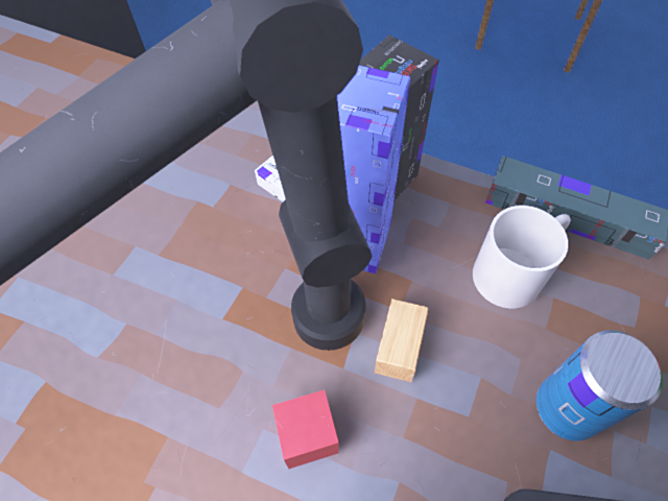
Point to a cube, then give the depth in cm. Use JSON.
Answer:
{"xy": [305, 429], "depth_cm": 45.3}

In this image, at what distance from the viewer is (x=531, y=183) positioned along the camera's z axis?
600 mm

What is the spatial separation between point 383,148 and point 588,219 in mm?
308

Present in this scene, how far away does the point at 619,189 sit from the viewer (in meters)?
1.763

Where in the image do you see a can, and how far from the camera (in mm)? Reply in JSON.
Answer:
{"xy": [599, 385], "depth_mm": 391}

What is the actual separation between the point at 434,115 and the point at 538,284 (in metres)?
1.554

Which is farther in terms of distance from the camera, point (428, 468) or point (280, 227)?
point (280, 227)

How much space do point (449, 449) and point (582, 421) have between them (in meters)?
0.124

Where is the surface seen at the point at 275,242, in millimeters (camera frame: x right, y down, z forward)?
(-67, -9, 610)

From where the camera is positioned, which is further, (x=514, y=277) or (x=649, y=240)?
(x=649, y=240)

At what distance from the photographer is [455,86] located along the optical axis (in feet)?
6.705

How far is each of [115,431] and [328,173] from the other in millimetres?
344

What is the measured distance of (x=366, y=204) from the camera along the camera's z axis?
48.1cm

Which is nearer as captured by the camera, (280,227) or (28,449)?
(28,449)

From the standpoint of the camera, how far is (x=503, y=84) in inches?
80.68

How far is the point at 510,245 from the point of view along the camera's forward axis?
0.589 meters

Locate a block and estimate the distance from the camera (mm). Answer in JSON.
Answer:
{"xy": [401, 340], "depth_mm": 503}

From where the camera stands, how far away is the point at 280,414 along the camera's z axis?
460mm

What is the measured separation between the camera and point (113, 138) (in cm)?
23.0

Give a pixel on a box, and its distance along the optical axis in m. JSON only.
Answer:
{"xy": [582, 207], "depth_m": 0.581}

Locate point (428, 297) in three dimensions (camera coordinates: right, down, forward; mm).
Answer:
(105, 52, 569)
